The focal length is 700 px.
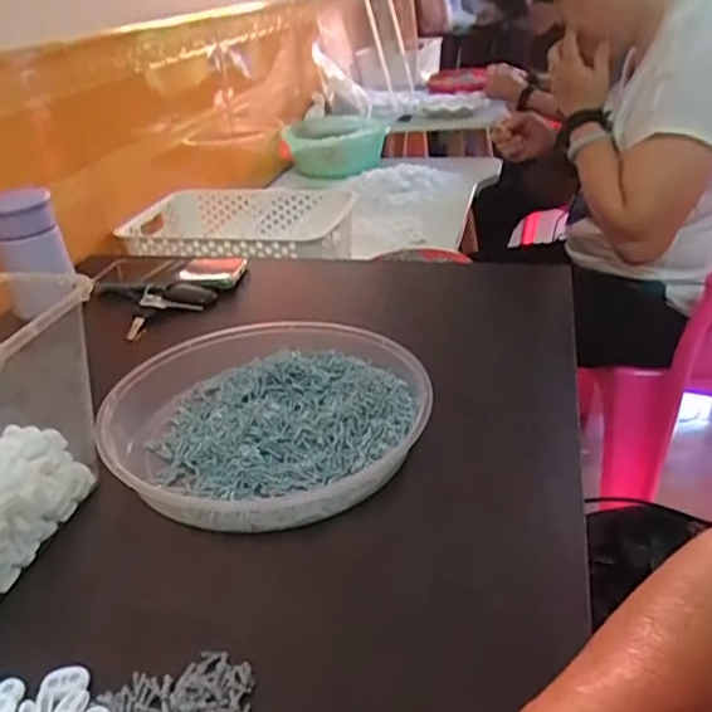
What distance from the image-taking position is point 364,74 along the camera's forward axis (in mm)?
2324

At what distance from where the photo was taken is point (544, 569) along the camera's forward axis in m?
0.40

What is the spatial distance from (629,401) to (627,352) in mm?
110

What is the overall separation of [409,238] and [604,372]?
1.367 feet

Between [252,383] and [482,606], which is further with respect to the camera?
[252,383]

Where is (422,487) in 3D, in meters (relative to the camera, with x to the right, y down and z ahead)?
(0.042, 0.085, 0.452)

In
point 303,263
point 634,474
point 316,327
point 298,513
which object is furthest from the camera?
point 634,474

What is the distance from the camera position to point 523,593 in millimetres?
393

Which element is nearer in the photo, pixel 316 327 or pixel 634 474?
pixel 316 327

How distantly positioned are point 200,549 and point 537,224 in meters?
1.88

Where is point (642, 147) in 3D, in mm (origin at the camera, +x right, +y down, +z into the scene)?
(421, -306, 1034)

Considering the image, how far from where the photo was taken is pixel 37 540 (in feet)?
1.42

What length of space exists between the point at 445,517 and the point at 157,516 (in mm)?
184

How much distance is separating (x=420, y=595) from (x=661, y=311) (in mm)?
851

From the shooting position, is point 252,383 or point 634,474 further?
point 634,474

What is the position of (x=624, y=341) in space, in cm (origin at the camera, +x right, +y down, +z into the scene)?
(45.0, -2.4, 117.9)

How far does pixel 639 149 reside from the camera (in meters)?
1.03

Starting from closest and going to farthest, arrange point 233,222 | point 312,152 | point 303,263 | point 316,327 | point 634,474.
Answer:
point 316,327
point 303,263
point 233,222
point 634,474
point 312,152

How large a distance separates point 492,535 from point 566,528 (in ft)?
0.14

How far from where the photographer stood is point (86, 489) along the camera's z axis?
0.47m

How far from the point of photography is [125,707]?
0.34m

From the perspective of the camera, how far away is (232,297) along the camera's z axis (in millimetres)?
786

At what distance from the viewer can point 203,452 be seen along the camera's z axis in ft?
1.64
